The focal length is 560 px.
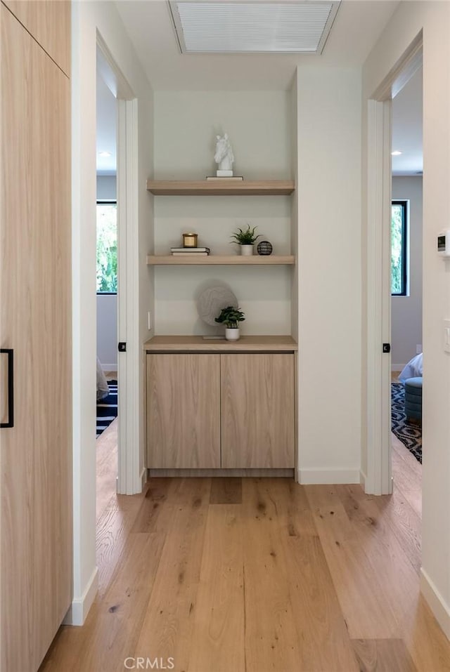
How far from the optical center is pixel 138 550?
264 cm

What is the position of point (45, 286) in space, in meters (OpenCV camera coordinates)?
(-0.56, -0.16, 1.76)

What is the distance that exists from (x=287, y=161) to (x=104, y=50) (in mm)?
1772

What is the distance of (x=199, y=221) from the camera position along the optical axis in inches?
158

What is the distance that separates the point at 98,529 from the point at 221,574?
2.56 ft

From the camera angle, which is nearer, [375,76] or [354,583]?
[354,583]

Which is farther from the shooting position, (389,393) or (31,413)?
(389,393)

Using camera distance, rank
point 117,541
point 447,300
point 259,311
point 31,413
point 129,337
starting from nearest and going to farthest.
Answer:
point 31,413, point 447,300, point 117,541, point 129,337, point 259,311

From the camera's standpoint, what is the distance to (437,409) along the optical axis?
2.16 meters

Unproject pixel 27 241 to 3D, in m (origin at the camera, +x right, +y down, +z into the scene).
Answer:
(-0.56, -0.27, 1.61)

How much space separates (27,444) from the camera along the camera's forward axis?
5.33ft

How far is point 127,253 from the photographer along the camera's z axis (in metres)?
3.31

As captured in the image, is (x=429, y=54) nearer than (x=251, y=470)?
Yes

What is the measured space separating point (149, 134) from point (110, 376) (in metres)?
4.30

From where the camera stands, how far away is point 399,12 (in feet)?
8.70

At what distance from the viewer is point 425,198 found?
89.6 inches

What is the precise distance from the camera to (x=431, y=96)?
221 centimetres

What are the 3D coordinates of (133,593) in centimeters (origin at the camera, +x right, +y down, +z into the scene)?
(-36, 103, 226)

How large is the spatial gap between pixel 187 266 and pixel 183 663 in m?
2.69

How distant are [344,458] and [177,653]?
6.35ft

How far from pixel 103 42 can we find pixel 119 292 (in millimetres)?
1341

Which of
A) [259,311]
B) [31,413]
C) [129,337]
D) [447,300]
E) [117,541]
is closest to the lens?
[31,413]

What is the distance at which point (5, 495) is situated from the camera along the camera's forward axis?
1.47 metres
